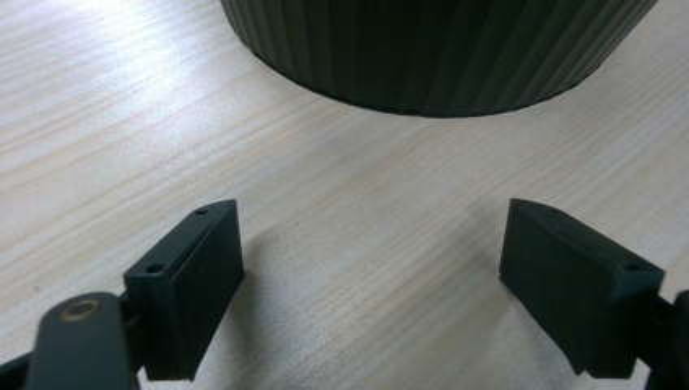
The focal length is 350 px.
**How far does the point at x=114, y=164 lie from the point of view of this shot?**
Somewhere near 12.3 cm.

**Distance of the point at x=106, y=26 from the lens?**
Maybe 15.9 cm.

**Which is further off, the point at x=577, y=260 or the point at x=288, y=324?**
The point at x=288, y=324 is more distant.

**I'd like the distance from the camera to the point at x=116, y=190.**
Close to 11.8 cm.

**Not the pixel distance, the real one: how far is the point at x=106, y=26 from the point at x=116, y=190?**
Around 9.2 cm, point to point.

**How far away does the point at x=428, y=145 sit from the point where this was shot?**
The depth is 12.7 cm.

**What's the distance from my viewpoint to the point at x=294, y=319?**
Estimated at 9.8 cm.

